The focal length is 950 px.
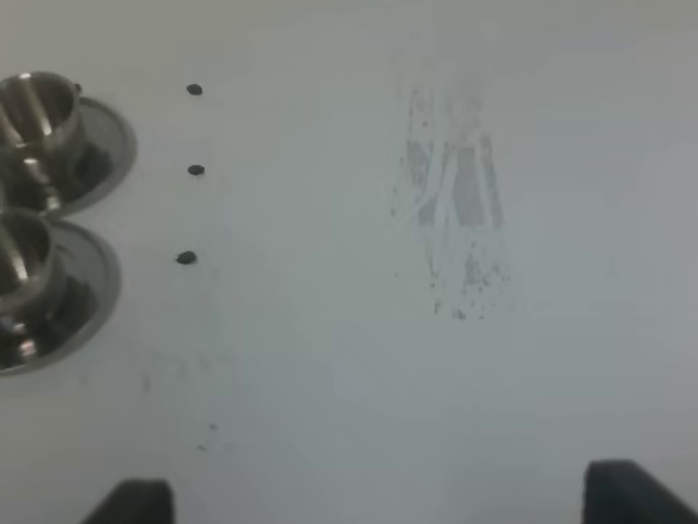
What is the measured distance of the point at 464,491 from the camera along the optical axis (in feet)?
1.276

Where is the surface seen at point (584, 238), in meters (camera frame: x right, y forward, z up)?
(0.115, 0.470, 0.011)

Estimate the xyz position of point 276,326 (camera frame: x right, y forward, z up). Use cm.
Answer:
(-3.4, 44.9, -3.0)

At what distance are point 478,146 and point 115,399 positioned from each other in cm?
23.2

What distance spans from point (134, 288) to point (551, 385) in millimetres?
206

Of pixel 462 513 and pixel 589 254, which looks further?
pixel 589 254

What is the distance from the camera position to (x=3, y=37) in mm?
620

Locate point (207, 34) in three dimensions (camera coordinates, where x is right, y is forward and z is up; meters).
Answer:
(-0.090, 0.606, 0.144)

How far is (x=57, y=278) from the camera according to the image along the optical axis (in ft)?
1.466

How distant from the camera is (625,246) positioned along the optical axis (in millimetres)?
464

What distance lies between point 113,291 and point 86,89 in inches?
6.54

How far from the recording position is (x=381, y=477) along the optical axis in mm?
395

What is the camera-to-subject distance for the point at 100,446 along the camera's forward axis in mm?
416

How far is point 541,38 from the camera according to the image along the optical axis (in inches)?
22.57

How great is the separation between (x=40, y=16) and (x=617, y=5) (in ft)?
1.208

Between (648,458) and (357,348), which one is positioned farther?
(357,348)

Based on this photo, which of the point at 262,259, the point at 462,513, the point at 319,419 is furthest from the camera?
the point at 262,259

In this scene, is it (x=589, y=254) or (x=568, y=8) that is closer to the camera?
(x=589, y=254)

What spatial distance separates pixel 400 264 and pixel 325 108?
126 millimetres

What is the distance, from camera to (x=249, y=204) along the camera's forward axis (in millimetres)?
504

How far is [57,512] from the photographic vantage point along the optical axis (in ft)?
1.304

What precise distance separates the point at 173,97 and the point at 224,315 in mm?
171

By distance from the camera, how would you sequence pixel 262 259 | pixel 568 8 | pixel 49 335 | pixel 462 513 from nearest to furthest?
pixel 462 513, pixel 49 335, pixel 262 259, pixel 568 8
